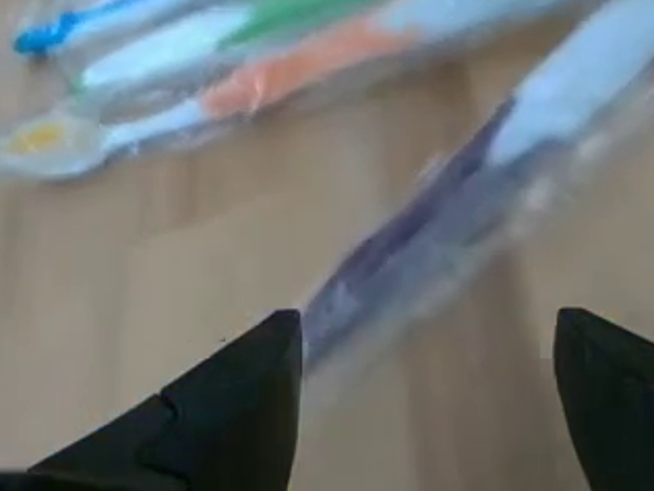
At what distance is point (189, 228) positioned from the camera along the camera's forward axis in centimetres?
16.3

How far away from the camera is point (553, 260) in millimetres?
117

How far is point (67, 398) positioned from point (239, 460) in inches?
4.09

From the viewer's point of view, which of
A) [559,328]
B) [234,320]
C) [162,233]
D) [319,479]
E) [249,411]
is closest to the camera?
[249,411]

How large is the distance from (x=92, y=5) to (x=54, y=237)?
7.7cm

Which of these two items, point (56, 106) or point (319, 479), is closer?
point (319, 479)

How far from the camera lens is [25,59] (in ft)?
0.742

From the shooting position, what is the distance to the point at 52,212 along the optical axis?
0.190 metres

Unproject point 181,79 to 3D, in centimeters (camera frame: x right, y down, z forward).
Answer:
(-3.8, -4.4, 17.7)

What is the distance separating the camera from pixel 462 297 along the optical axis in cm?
12.3

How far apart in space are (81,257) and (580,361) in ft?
0.428

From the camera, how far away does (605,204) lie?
11.6 cm

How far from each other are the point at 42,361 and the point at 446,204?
0.354ft

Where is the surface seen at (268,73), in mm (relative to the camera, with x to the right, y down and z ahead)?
(-14, -42, 162)

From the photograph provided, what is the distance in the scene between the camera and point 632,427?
0.080 meters

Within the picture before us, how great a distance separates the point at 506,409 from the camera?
0.368ft

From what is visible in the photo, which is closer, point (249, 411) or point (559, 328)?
point (249, 411)

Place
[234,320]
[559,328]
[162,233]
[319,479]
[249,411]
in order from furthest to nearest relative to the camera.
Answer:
[162,233] > [234,320] > [319,479] > [559,328] > [249,411]

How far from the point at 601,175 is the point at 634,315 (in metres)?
0.027

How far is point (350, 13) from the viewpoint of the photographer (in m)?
0.154

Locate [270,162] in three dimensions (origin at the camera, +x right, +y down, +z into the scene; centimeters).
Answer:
(-1.3, -2.0, 15.8)

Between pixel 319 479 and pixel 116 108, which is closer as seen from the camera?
pixel 319 479

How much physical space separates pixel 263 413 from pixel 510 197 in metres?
0.068
